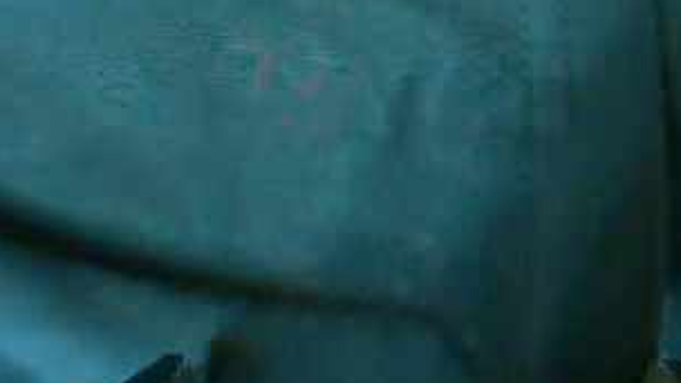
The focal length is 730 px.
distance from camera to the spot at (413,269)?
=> Roughly 12.7 centimetres.
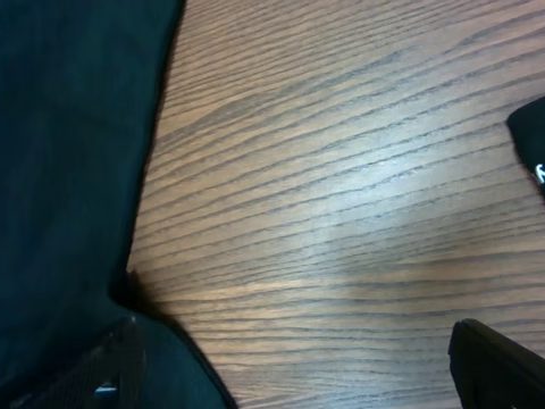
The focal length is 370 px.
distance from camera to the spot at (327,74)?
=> Roughly 22.1 centimetres.
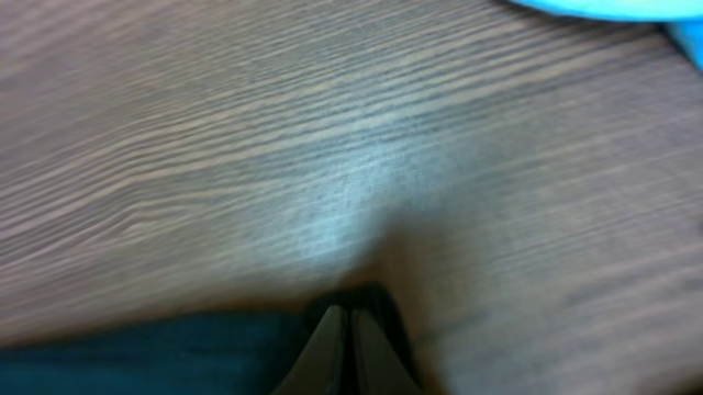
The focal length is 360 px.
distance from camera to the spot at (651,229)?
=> Roughly 14.5 centimetres.
